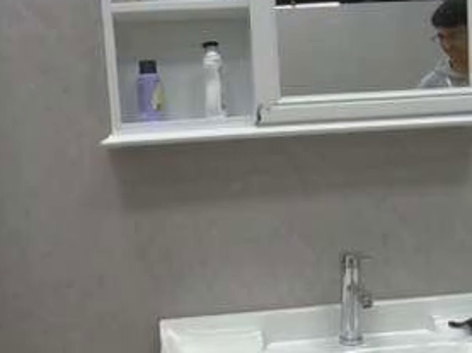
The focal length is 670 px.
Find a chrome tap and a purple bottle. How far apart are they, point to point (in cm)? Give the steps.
Chrome tap: at (356, 299), depth ≈ 135.5 cm
Purple bottle: at (152, 98), depth ≈ 127.7 cm
Offset in the image plane ≈ 56.3 cm
Depth offset = 135.5 - 127.7 = 7.8 cm
Total distance = √(offset in the image plane² + depth offset²) = √(56.3² + 7.8²) = 56.8 cm
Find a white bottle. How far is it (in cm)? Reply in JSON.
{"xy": [213, 60], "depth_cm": 126.9}
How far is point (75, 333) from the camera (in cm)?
139.5
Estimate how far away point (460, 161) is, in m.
1.421
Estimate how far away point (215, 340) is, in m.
1.367
